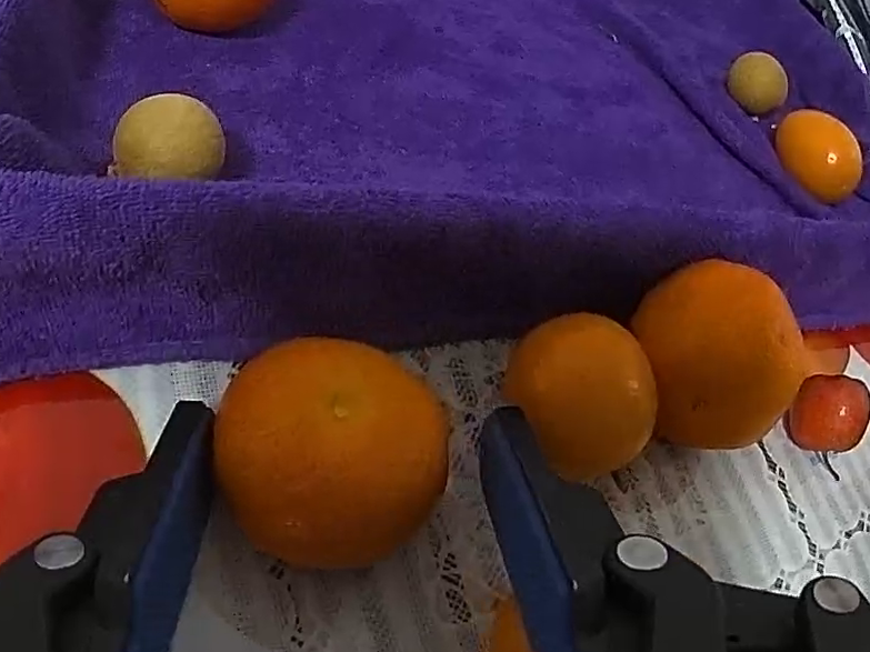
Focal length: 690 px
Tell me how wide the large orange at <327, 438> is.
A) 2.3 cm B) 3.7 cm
B)
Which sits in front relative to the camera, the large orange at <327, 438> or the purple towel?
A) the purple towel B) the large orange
B)
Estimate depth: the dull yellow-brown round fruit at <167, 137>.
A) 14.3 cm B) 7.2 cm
A)
